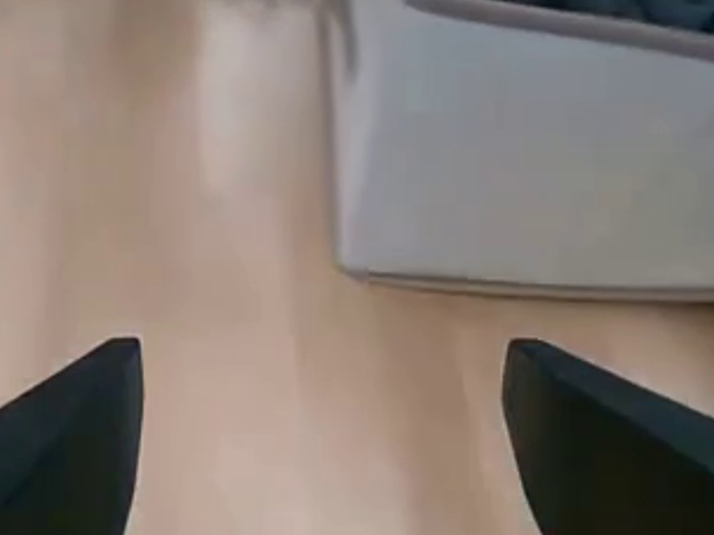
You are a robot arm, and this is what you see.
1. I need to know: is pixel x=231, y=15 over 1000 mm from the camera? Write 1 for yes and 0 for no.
0
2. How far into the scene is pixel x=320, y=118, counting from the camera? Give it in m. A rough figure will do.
0.53 m or so.
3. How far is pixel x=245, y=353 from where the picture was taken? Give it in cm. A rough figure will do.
Close to 42 cm.
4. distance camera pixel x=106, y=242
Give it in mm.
About 442 mm.
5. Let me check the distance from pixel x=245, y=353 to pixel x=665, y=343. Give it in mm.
It comes to 257 mm.
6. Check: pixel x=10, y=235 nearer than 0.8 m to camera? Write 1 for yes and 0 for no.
1
